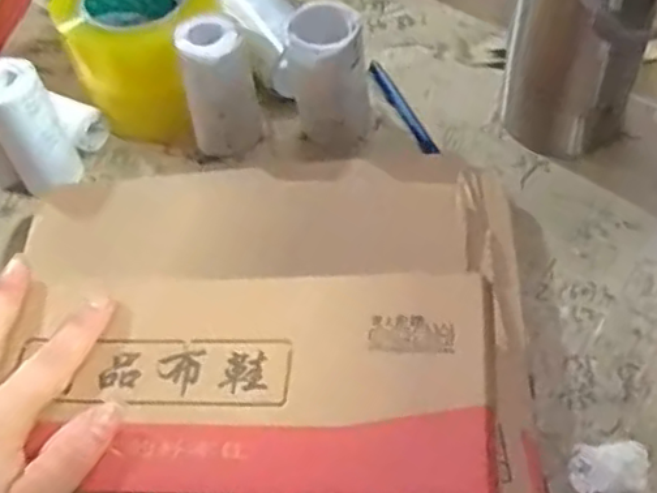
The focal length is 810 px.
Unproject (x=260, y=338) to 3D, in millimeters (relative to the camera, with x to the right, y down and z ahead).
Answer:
(-30, 42, 363)

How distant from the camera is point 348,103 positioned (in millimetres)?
615

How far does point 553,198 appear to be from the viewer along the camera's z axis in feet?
1.95

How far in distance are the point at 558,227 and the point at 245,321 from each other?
0.29 m

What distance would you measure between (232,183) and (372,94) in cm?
15.3

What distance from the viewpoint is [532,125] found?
24.18 inches

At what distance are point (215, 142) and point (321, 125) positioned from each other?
82 millimetres

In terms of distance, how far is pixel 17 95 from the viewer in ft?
1.89

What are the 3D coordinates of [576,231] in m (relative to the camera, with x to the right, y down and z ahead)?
(0.180, -0.010, 0.574)

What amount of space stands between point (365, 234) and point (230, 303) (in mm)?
190

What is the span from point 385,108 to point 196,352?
0.35 metres

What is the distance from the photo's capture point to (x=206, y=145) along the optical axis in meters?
0.64

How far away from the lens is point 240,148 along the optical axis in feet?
2.12

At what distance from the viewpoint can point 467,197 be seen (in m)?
0.55

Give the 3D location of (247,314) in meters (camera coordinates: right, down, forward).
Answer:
(-0.037, 0.032, 0.371)

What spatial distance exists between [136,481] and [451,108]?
0.44 meters

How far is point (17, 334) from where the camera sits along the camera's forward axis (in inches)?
14.61

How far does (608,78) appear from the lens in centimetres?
58.3
